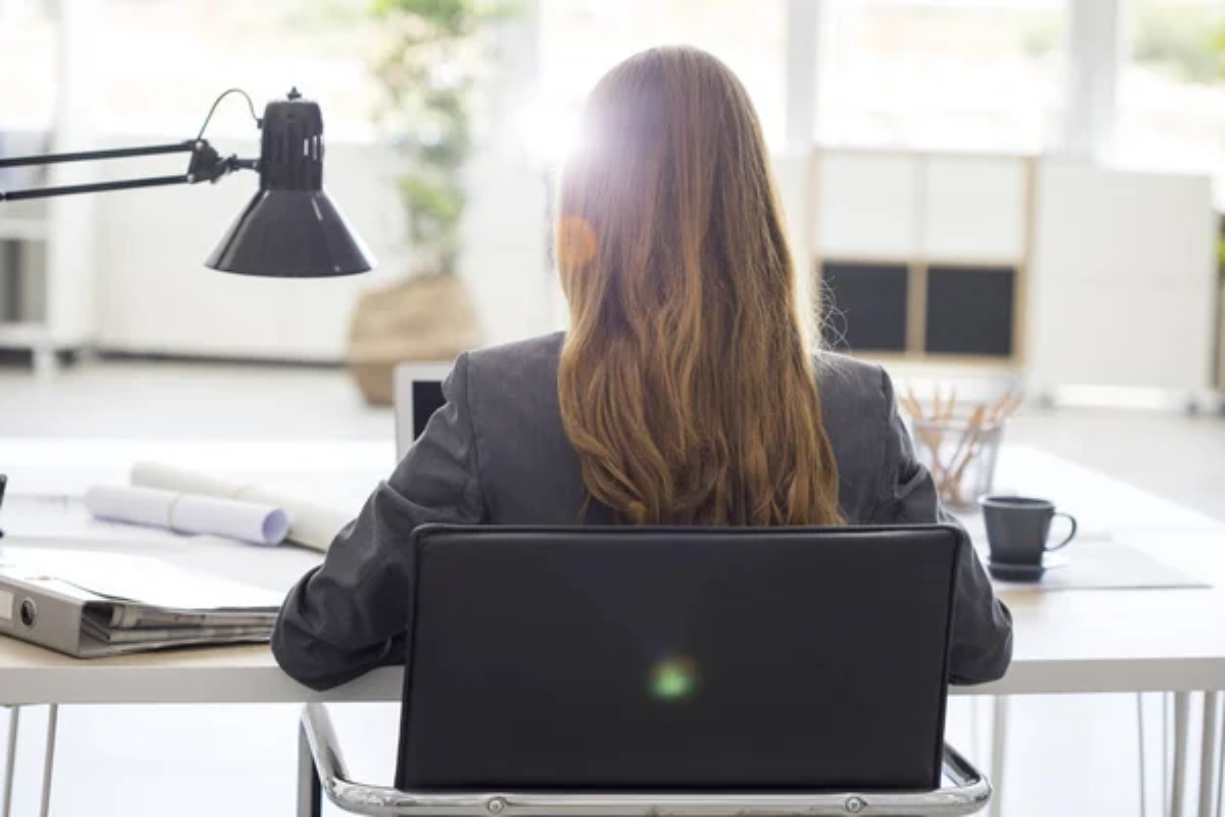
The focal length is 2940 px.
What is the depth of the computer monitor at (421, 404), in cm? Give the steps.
Opposite edges: (399, 363), (399, 460)
Physical size: about 10.5 cm
Apparent size = 460 - 363 = 97 px
Distance = focal length * physical size / apparent size = 2940 * 10.5 / 97 = 318.2 cm
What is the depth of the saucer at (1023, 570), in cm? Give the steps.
Opposite edges: (990, 574), (1068, 563)
Physical size: about 8.0 cm
Apparent size = sqrt((1068 - 990)^2 + (574 - 563)^2) = 79 px
Distance = focal length * physical size / apparent size = 2940 * 8.0 / 79 = 297.7 cm
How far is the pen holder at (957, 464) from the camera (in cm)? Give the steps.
Opposite edges: (912, 431), (1003, 431)
Physical size: about 10.5 cm
Apparent size = 1003 - 912 = 91 px
Distance = focal length * physical size / apparent size = 2940 * 10.5 / 91 = 339.2 cm
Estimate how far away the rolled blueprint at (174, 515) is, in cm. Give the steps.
Opposite edges: (85, 497), (288, 530)
Physical size: about 22.0 cm
Apparent size = sqrt((288 - 85)^2 + (530 - 497)^2) = 206 px
Distance = focal length * physical size / apparent size = 2940 * 22.0 / 206 = 314.0 cm
